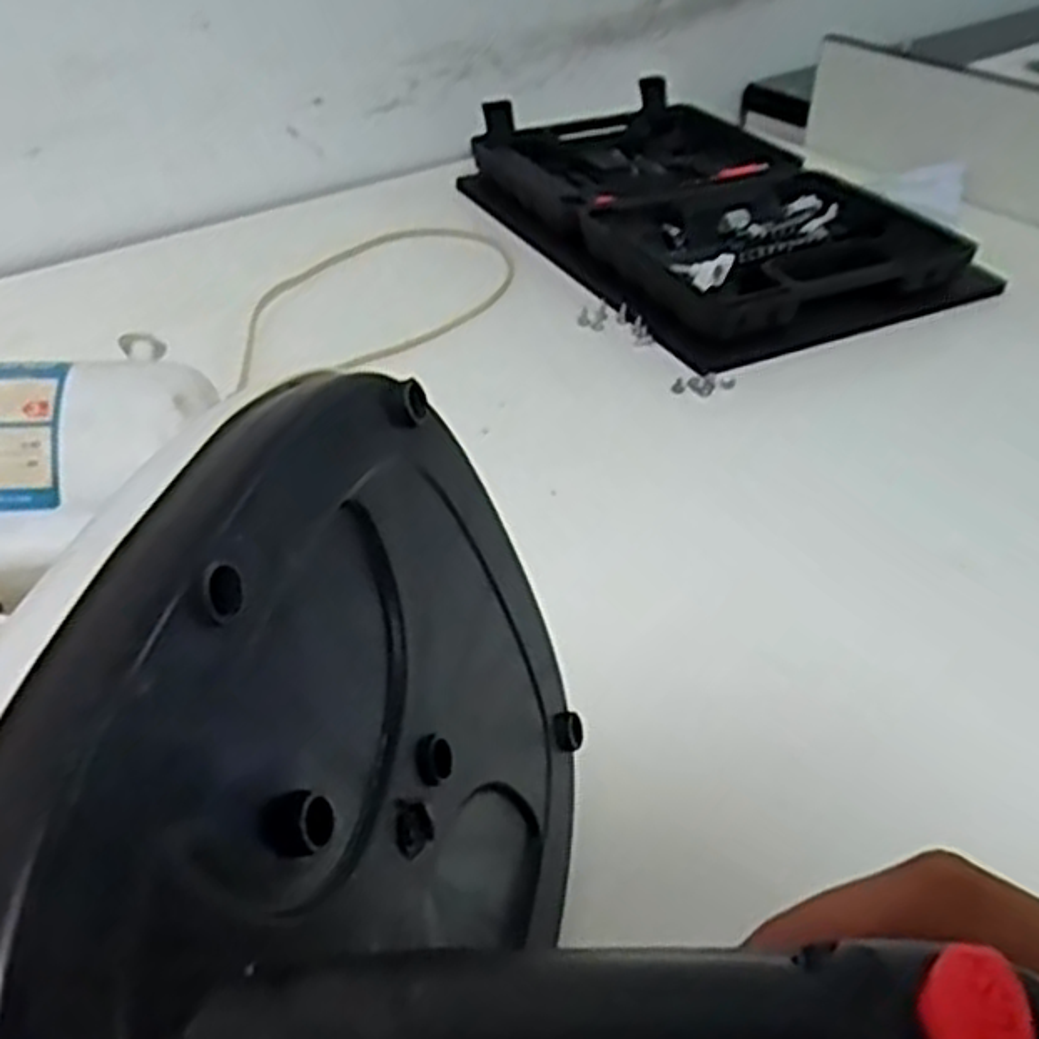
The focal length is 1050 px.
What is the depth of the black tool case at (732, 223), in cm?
76.0
